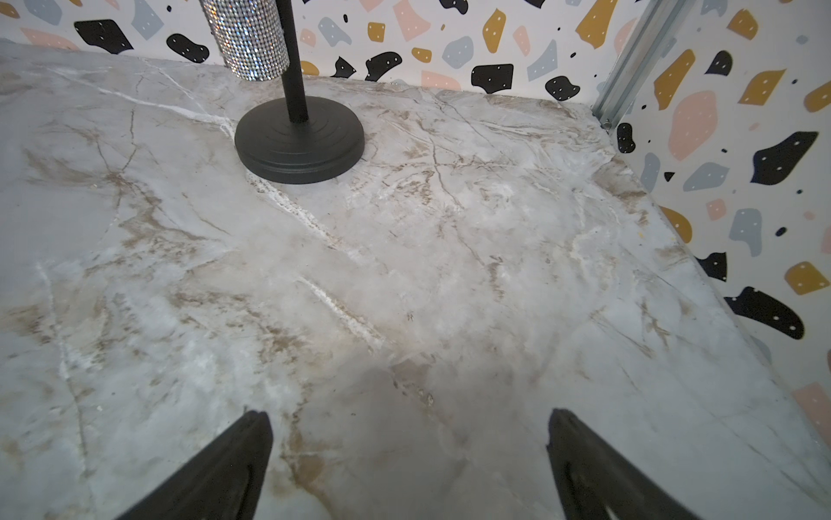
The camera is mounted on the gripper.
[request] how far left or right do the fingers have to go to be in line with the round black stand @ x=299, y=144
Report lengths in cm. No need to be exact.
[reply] left: 9 cm
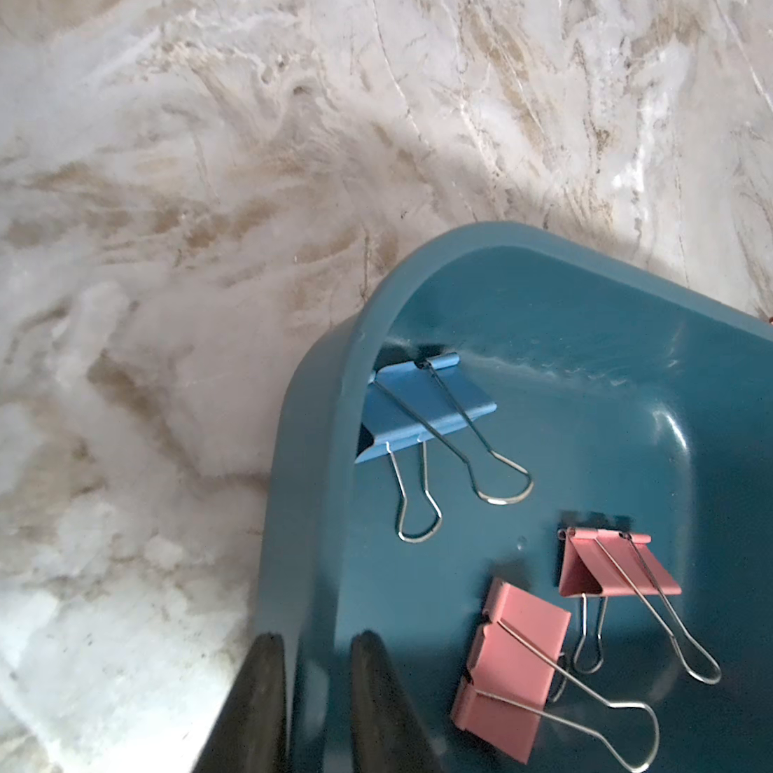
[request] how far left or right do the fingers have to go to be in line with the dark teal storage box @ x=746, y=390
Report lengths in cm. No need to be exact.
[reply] right: 18 cm
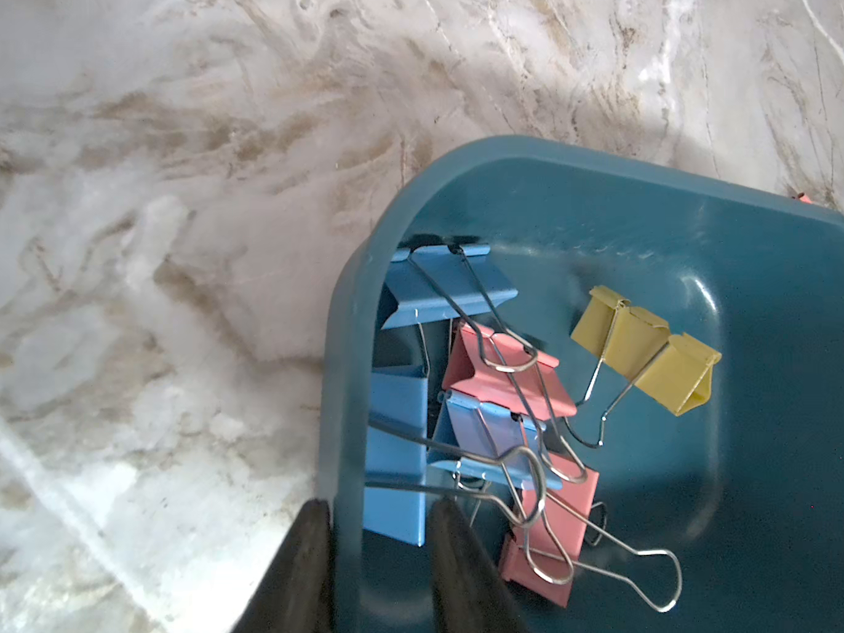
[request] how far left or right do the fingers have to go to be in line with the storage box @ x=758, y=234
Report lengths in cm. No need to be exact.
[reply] right: 16 cm
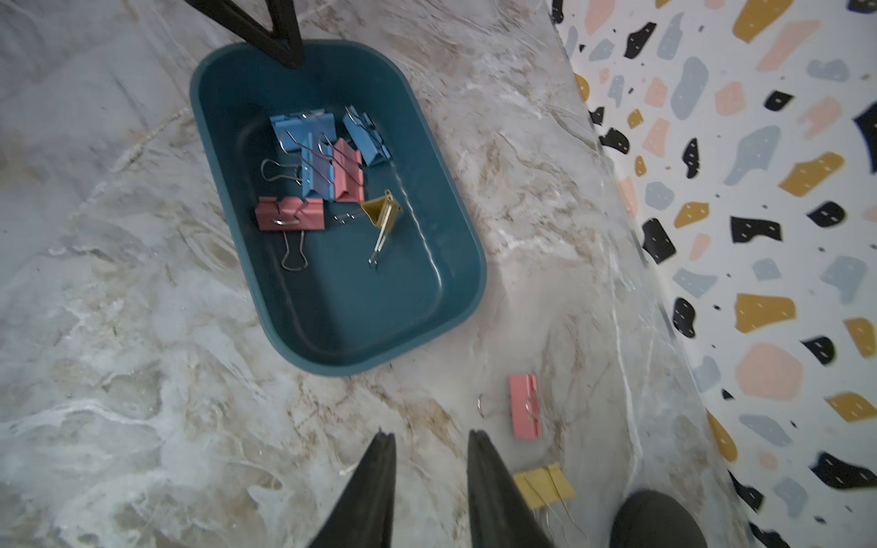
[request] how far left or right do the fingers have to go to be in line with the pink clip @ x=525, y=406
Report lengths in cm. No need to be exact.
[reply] right: 8 cm
